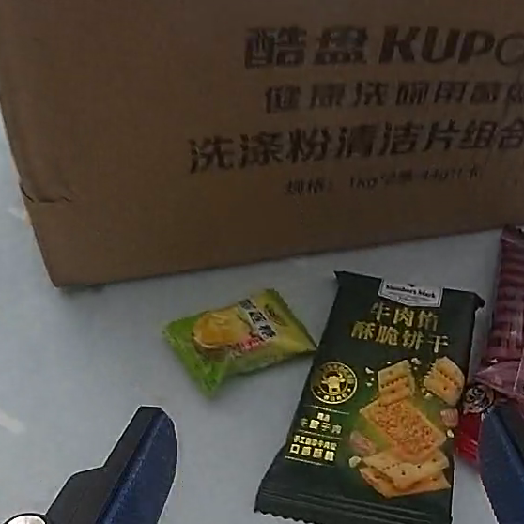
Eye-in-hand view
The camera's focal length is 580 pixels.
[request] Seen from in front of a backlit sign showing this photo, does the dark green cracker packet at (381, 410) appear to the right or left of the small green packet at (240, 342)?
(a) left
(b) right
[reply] (b) right
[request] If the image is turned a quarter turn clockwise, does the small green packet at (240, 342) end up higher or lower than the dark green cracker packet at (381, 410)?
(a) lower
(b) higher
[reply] (b) higher
